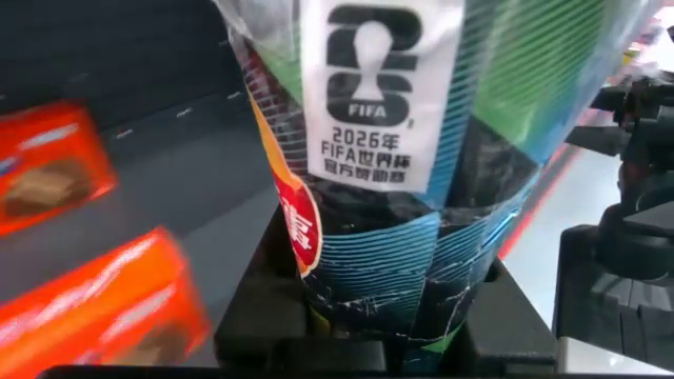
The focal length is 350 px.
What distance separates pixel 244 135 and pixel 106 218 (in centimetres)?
20.6

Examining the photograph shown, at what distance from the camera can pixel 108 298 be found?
0.20 meters

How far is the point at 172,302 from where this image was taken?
22.6 centimetres

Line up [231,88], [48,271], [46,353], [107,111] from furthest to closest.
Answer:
[231,88], [107,111], [48,271], [46,353]

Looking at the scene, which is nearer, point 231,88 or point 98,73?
point 98,73

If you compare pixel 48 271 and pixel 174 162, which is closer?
pixel 48 271

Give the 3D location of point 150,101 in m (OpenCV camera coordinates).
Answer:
(-0.228, -0.112, 0.416)

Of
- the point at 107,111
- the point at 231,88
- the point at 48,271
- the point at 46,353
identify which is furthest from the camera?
the point at 231,88

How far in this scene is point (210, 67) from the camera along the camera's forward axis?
1.485ft

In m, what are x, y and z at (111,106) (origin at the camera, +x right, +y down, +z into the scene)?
(-0.257, -0.099, 0.387)

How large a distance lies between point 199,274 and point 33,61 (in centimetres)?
25.4

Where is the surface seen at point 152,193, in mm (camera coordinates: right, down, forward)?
(-207, -1, 383)

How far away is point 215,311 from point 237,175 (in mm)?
183

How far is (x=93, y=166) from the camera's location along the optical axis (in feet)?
1.18

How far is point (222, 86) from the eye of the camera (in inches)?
18.86

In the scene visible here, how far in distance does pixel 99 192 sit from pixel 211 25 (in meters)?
0.24

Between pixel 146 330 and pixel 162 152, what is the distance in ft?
0.91

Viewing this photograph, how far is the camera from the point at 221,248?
338 mm

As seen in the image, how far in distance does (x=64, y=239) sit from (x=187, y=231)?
0.11 metres

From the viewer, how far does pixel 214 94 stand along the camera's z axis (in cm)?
47.5

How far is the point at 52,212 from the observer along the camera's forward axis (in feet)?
1.14

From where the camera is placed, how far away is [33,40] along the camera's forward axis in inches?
12.29
